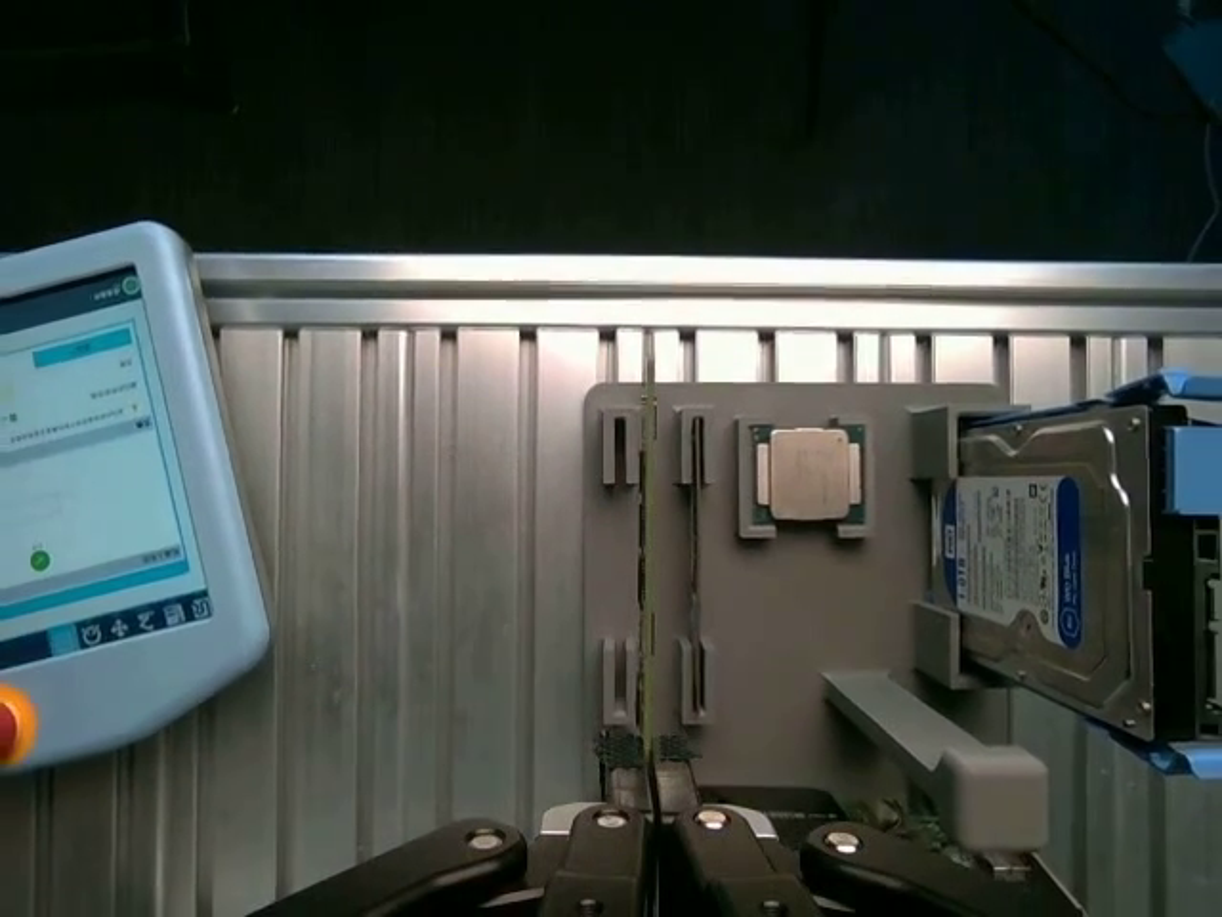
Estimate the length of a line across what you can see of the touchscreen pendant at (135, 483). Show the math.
True span ≈ 23.0 cm
Edges: (135, 224), (135, 740)
Span in pixels = 740 - 224 = 516 px
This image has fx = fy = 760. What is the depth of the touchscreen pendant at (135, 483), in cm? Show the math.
Distance from the camera = focal length * true span / span in pixels = 760 * 23.0 / 516 = 33.9 cm
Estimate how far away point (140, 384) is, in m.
0.34
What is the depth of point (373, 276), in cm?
37.5
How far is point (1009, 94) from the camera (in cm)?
124.9
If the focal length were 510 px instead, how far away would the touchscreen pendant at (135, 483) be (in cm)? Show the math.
Distance from the camera = focal length * true span / span in pixels = 510 * 23.0 / 516 = 22.7 cm
